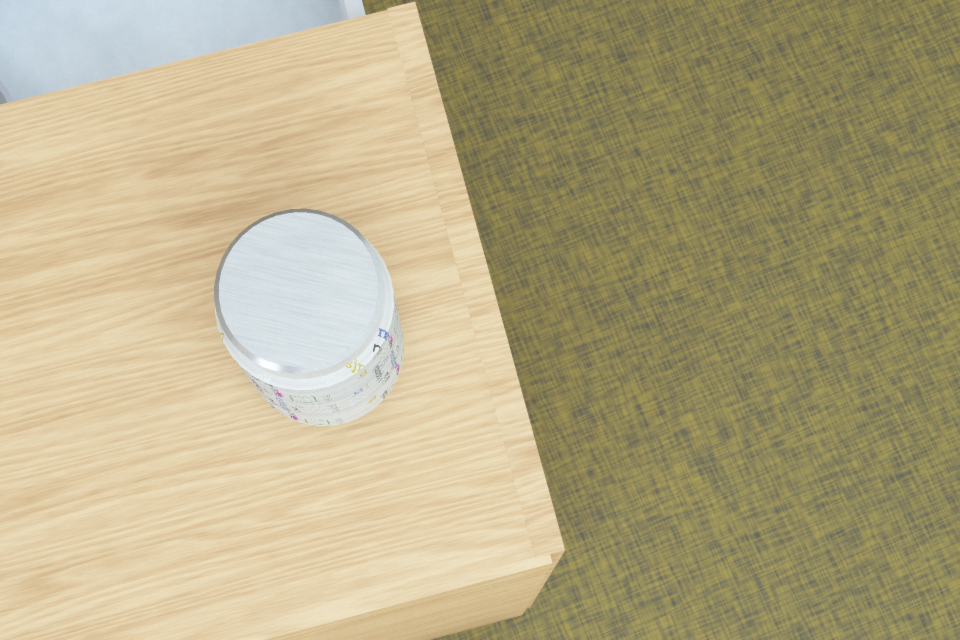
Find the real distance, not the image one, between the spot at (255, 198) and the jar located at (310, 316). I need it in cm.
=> 13.5 cm
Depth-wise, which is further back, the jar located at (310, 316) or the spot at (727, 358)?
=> the spot at (727, 358)
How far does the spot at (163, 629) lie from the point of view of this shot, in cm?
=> 63.5 cm
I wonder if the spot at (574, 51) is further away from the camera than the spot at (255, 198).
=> yes
